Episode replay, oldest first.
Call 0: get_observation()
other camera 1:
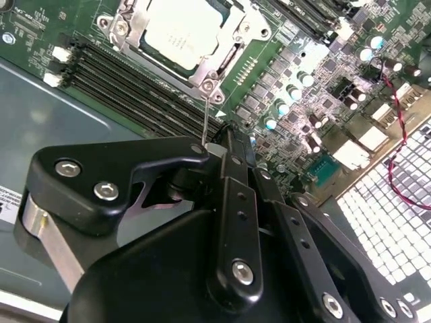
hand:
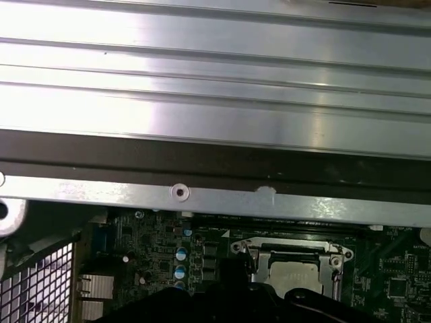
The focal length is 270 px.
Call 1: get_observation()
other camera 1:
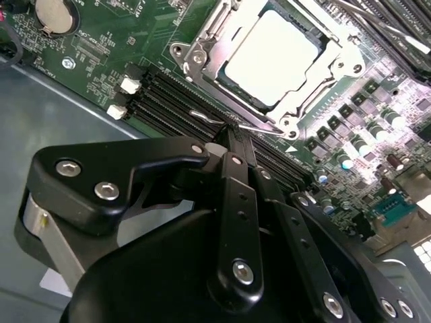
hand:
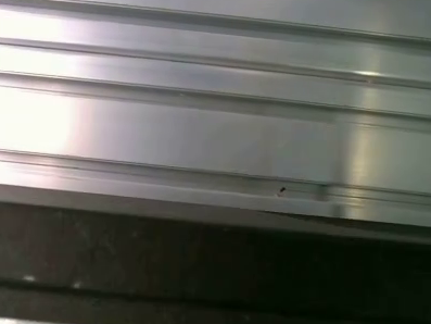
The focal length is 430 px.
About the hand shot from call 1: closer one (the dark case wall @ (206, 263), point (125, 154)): The dark case wall @ (206, 263)
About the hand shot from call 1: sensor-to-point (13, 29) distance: 21.3 centimetres
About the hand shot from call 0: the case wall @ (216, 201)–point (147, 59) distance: 20.3 centimetres
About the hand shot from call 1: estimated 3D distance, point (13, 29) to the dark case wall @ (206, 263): 21.1 centimetres
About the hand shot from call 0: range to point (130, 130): 23.8 centimetres
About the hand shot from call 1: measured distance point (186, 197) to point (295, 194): 5.8 centimetres
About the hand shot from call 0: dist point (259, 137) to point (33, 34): 22.2 centimetres
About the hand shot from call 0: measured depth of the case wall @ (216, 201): 7.2 centimetres
